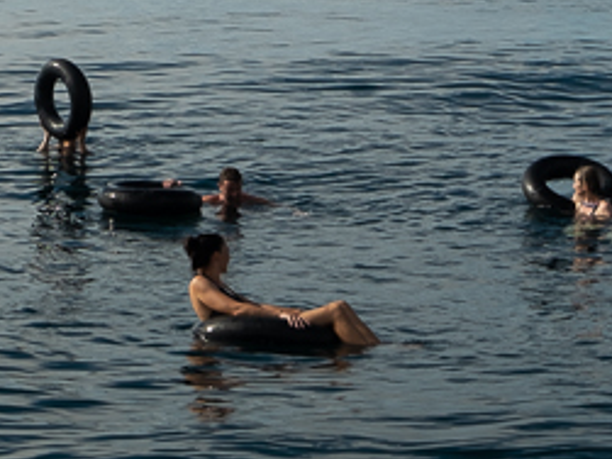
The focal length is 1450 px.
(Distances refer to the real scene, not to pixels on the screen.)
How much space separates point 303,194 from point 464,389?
792 cm

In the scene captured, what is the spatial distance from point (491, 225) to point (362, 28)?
1947 cm

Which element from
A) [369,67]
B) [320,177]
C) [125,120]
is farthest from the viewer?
[369,67]

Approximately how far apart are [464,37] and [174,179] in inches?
640

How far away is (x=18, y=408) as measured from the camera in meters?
12.1

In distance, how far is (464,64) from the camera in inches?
1228

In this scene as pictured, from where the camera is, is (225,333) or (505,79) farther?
(505,79)

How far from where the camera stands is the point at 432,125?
24754 mm

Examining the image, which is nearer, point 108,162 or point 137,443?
point 137,443

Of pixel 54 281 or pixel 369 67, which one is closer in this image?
pixel 54 281

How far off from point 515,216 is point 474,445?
800 cm

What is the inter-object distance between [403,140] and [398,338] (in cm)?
980

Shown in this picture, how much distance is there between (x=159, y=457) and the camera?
10905 millimetres

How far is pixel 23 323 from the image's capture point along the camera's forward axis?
47.6 feet

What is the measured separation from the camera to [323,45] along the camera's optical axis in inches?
1348

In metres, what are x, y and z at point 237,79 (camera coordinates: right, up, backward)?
(-1.40, 3.07, -29.49)

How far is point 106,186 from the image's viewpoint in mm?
19161

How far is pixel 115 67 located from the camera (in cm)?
3156

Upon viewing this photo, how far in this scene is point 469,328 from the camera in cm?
1428

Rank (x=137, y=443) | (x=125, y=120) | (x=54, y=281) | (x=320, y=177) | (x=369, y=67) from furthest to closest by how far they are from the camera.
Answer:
(x=369, y=67) → (x=125, y=120) → (x=320, y=177) → (x=54, y=281) → (x=137, y=443)

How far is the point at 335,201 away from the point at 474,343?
6.09 m

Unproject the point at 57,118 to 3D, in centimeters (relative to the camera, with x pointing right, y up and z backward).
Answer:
(-400, 178, -2316)

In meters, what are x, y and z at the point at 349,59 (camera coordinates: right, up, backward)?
(0.98, 3.76, -31.94)
